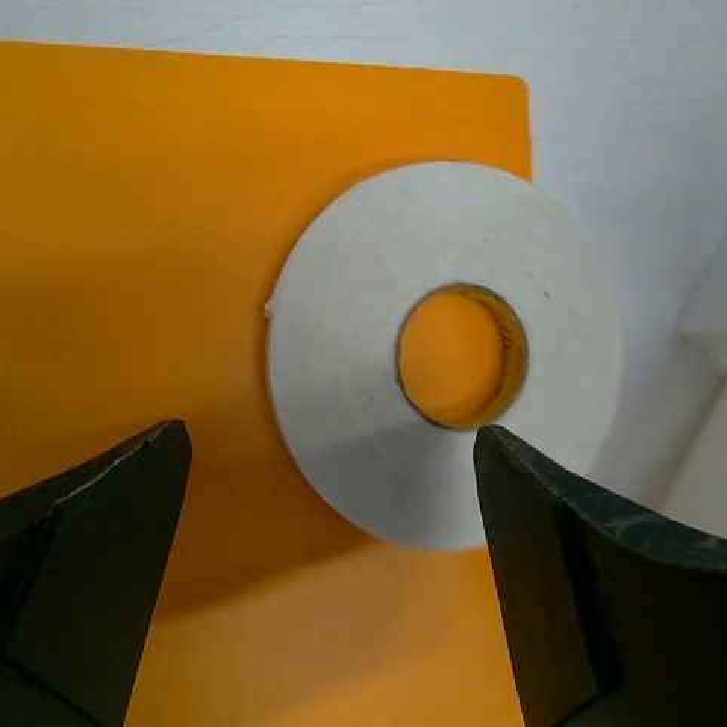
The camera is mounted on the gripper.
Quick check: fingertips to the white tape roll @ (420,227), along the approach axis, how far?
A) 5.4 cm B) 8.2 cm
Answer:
A)
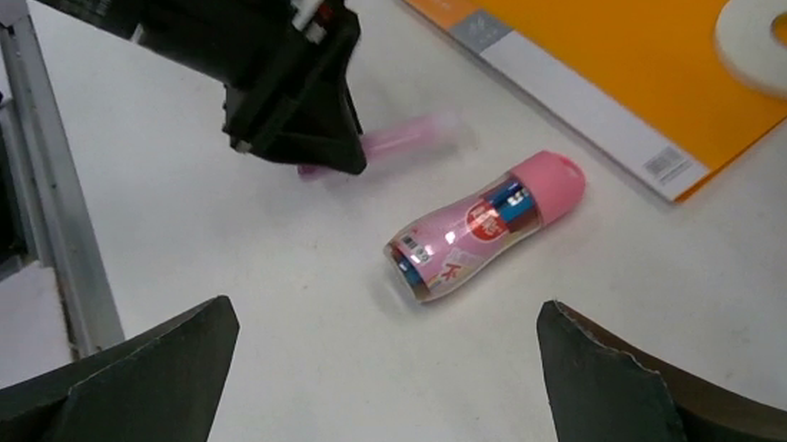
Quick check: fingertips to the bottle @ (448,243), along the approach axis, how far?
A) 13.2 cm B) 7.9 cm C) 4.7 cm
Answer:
A)
